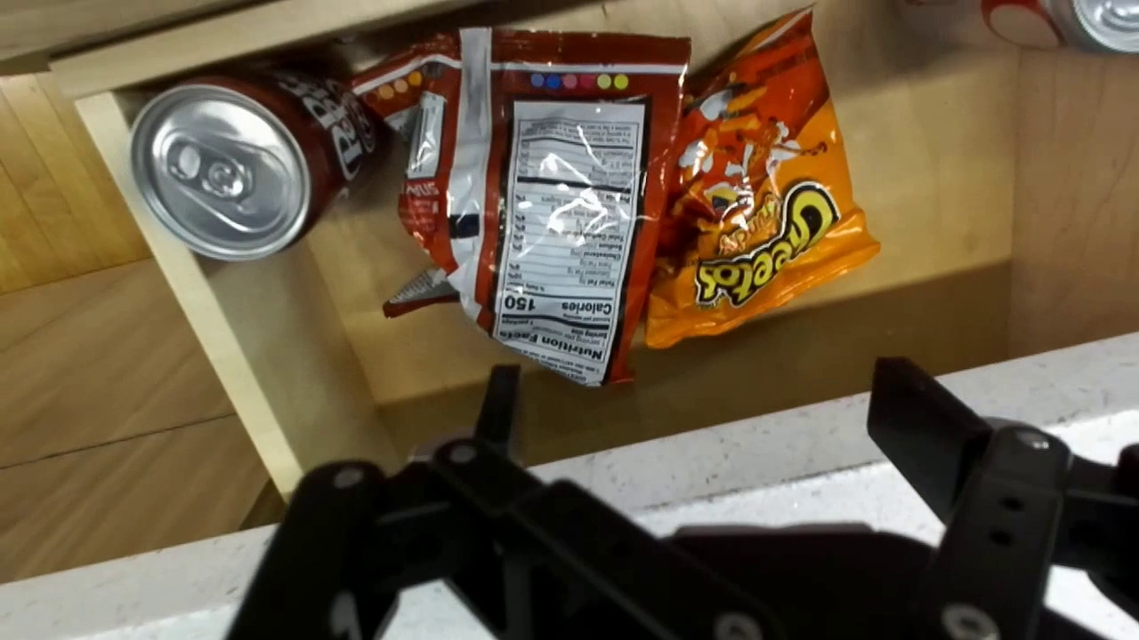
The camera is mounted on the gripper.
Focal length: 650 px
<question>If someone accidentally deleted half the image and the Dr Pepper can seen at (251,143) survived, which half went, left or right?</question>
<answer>right</answer>
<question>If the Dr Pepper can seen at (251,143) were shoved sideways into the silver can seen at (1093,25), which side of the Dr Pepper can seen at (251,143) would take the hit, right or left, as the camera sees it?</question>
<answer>right</answer>
